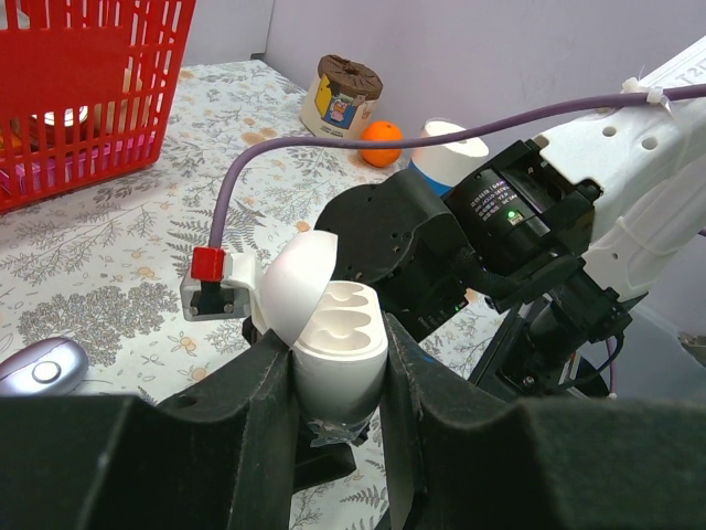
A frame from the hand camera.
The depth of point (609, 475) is 33 mm.
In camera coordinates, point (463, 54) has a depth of 738 mm.
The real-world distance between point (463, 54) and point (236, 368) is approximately 787 mm.
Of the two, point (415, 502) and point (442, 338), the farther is point (442, 338).
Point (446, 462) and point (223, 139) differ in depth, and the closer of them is point (446, 462).
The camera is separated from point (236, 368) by 94 mm.
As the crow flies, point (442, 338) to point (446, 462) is 481 mm.
